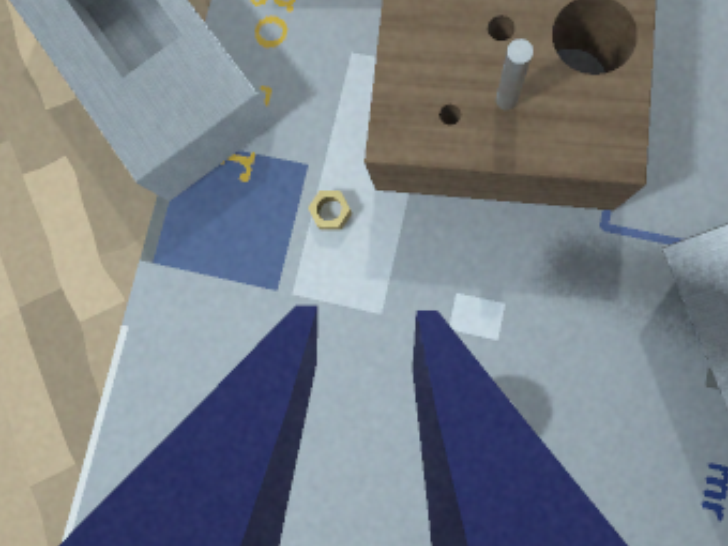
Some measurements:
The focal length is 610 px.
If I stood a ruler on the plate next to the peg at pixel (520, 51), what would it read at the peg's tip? 3.8 cm
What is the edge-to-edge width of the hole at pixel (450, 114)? 0.8 cm
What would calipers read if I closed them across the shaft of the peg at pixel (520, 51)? 0.8 cm
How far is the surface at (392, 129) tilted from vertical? 90°
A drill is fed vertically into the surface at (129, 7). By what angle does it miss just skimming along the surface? 90°
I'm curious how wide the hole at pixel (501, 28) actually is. 1.1 cm
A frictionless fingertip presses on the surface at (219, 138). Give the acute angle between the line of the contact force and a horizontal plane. 1°
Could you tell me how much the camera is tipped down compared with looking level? 80°
